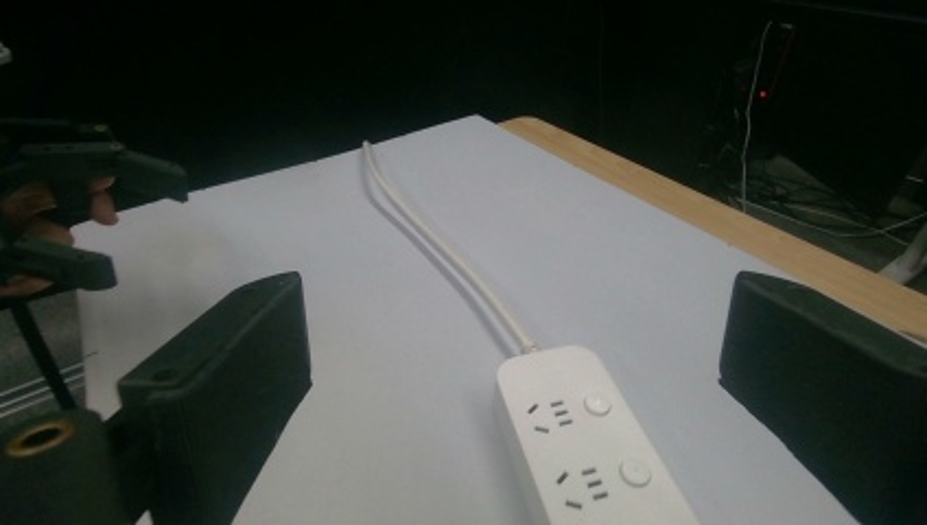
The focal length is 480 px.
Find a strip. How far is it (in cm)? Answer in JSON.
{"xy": [584, 453], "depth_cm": 24.3}
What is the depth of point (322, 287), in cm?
38.9
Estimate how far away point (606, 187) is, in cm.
52.0
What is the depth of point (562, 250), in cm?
42.9
